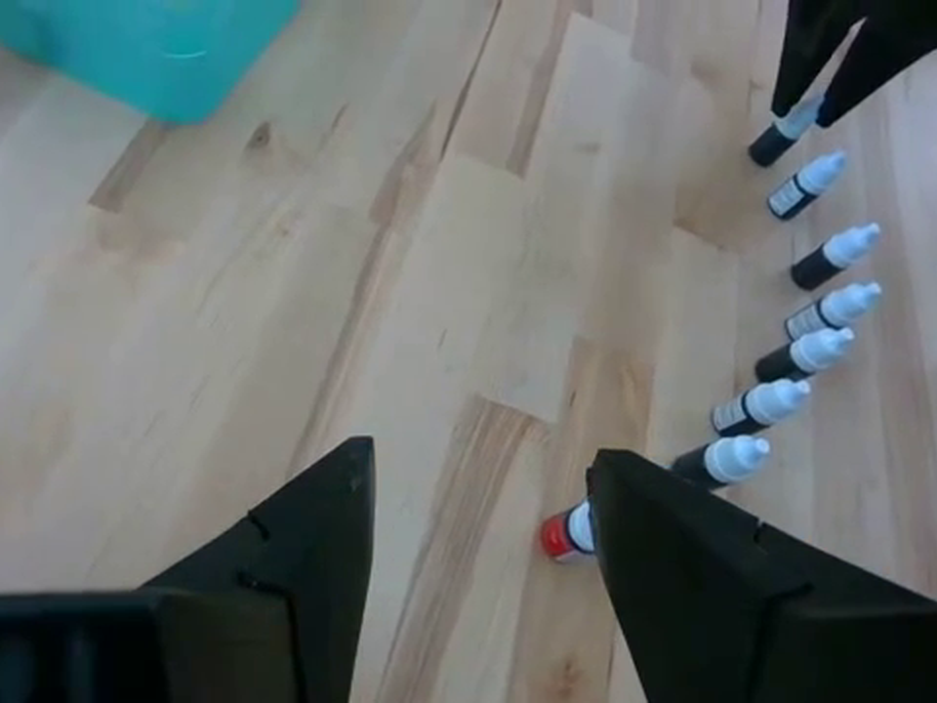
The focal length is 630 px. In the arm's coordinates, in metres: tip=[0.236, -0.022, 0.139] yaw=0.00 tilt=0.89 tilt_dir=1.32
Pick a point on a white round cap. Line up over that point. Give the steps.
White round cap: at (734, 455)
Going straight down, the gripper lands at: (346, 590)
Gap right in the image ≈ 0.143 m
Gap up in the image ≈ 0.050 m
Image right, in the arm's axes = (cos(yaw), sin(yaw)) = (cos(0.00), sin(0.00)) = (1.000, 0.000)
Image up, in the arm's axes = (-sin(yaw), cos(yaw)) = (0.000, 1.000)
Move = gap right × image right + gap up × image up = 0.143 × (1.000, 0.000) + 0.050 × (0.000, 1.000) = (0.143, 0.050) m
Target = tip + move = (0.236, -0.022) + (0.143, 0.050) = (0.379, 0.028) m
Length of the move = √(0.143² + 0.050²) = 0.151 m
Lined up already (within 0.02 m)? 0.151 ≥ 0.02, so no
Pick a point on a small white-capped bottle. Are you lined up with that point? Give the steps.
Small white-capped bottle: at (818, 350)
Going straight down, the gripper lands at: (346, 590)
Gap right in the image ≈ 0.203 m
Gap up in the image ≈ 0.107 m
Image right, in the arm's axes = (cos(yaw), sin(yaw)) = (cos(0.00), sin(0.00)) = (1.000, 0.000)
Image up, in the arm's axes = (-sin(yaw), cos(yaw)) = (0.000, 1.000)
Move = gap right × image right + gap up × image up = 0.203 × (1.000, 0.000) + 0.107 × (0.000, 1.000) = (0.203, 0.107) m
Target = tip + move = (0.236, -0.022) + (0.203, 0.107) = (0.439, 0.085) m
Length of the move = √(0.203² + 0.107²) = 0.229 m
Lined up (within 0.02 m)? 0.229 ≥ 0.02, so no
